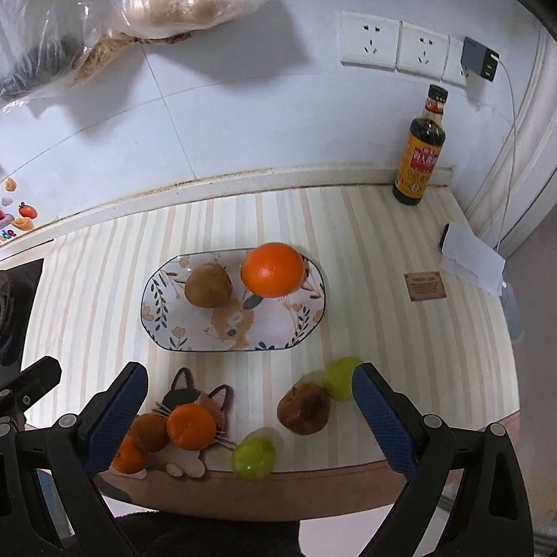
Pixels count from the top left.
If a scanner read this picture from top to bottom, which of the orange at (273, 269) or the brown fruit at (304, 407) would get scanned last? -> the brown fruit
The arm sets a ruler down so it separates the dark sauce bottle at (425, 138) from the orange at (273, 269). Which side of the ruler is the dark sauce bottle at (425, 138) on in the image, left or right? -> right
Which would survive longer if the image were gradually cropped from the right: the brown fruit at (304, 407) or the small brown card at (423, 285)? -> the brown fruit
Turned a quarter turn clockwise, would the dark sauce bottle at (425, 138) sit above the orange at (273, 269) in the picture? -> no
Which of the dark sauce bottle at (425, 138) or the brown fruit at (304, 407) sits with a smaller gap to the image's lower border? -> the brown fruit
